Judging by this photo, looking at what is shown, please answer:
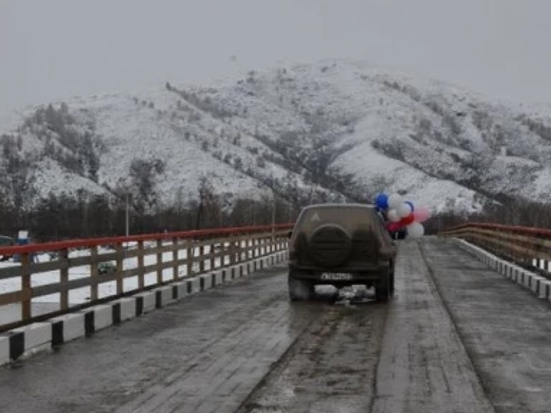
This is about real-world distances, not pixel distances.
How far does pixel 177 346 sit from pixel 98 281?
2805 mm

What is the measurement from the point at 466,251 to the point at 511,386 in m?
32.0

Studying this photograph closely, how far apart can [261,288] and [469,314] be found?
19.2 feet

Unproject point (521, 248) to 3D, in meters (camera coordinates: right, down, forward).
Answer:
(6.31, 1.08, 22.40)

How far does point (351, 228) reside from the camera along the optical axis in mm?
15062

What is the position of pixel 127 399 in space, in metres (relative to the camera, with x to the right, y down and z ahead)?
(-1.19, 1.55, 6.83)

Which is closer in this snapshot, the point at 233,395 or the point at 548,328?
the point at 233,395

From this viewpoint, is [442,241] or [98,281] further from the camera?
[442,241]

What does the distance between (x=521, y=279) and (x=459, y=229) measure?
3898 centimetres

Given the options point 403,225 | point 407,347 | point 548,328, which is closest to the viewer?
point 407,347

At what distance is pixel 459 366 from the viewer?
27.7ft

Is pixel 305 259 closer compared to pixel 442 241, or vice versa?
pixel 305 259

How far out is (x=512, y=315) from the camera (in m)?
13.1

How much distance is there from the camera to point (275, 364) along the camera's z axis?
8.40 m

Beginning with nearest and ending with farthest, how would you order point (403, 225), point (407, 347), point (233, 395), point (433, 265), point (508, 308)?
point (233, 395) < point (407, 347) < point (508, 308) < point (433, 265) < point (403, 225)

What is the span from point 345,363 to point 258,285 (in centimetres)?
1034

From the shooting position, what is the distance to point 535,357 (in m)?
9.14

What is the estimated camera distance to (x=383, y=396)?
695 cm

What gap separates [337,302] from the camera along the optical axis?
48.5 ft

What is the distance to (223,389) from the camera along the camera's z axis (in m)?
7.18

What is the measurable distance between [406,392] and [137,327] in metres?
5.36

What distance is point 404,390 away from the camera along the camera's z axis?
7189 mm

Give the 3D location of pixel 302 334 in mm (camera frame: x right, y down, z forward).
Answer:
(336, 1577, 10596)
